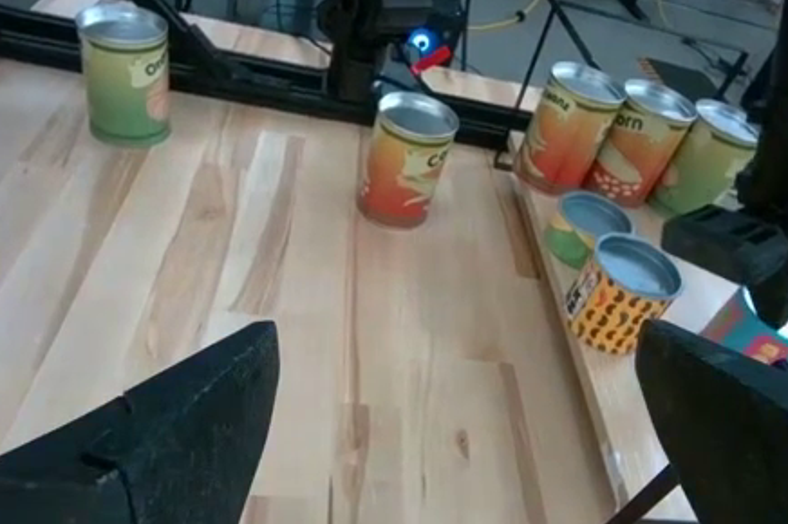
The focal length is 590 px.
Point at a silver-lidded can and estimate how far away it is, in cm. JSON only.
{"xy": [414, 127], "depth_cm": 46.5}
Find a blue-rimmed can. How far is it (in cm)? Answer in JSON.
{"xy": [736, 329], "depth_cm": 39.0}
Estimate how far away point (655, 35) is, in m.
3.873
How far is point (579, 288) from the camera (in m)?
0.423
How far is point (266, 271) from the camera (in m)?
0.447
